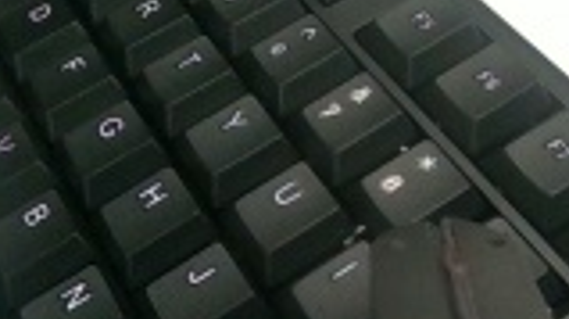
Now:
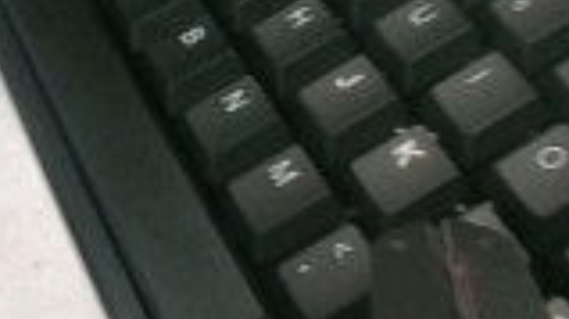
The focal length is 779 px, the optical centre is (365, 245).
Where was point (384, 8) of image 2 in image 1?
[247, 184]
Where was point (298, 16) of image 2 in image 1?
[152, 193]
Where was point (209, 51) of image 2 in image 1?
[51, 236]
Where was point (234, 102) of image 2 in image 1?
[74, 298]
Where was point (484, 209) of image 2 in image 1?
out of view
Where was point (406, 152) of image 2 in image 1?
out of view
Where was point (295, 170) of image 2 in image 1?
out of view
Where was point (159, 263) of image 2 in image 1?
out of view
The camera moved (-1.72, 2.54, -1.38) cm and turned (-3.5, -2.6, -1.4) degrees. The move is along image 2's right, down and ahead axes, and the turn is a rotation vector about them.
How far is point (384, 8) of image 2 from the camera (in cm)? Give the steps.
Match in image 1: (247, 184)
Lens distortion: small
Corrected for the turn = (247, 184) rotated by (3.5, 2.6, 1.4) degrees = (284, 134)
Disparity in y = 134 - 8 = 126 px
Pixels from centre = 134 - 245 = -111 px
Depth = (focal length * move down - pixels from centre * move ahead) / disparity = (779 * 2.54 - (-111) * (-1.38)) / 126 = (1978.66 - 153.18) / 126 = 1825.48 / 126 = 14.5 cm
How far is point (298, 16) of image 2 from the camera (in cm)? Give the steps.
Match in image 1: (152, 193)
Lens distortion: small
Corrected for the turn = (152, 193) rotated by (3.5, 2.6, 1.4) degrees = (190, 141)
Disparity in y = 141 - 16 = 125 px
Pixels from centre = 141 - 245 = -104 px
Depth = (focal length * move down - pixels from centre * move ahead) / disparity = (779 * 2.54 - (-104) * (-1.38)) / 125 = (1978.66 - 143.52) / 125 = 1835.14 / 125 = 14.7 cm
